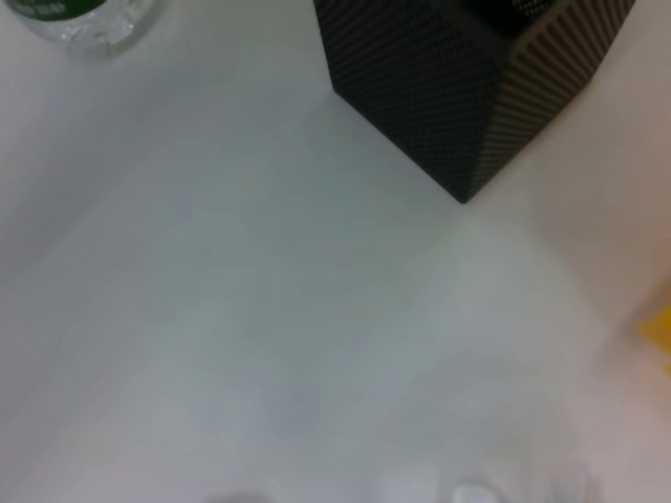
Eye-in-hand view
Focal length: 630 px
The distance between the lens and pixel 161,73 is 26 centimetres.
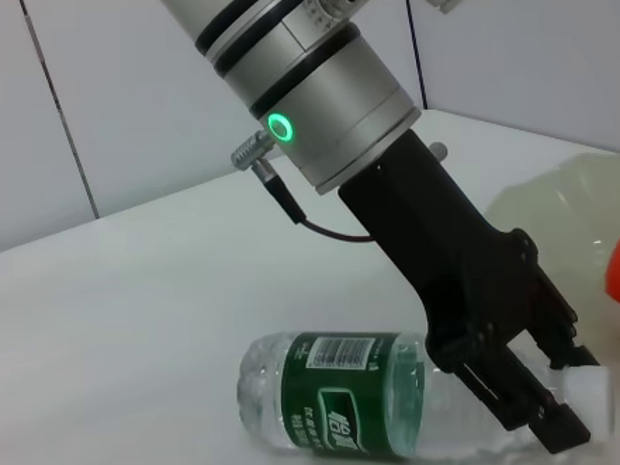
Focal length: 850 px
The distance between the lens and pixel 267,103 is 34 centimetres.
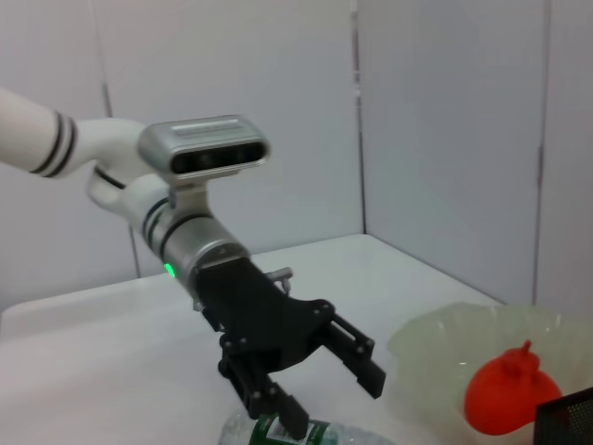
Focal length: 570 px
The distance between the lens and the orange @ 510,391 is 47 centimetres.
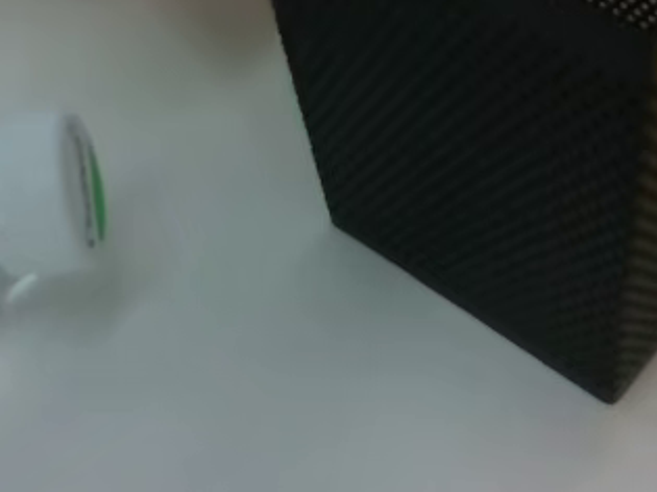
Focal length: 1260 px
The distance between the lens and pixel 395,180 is 23 centimetres.
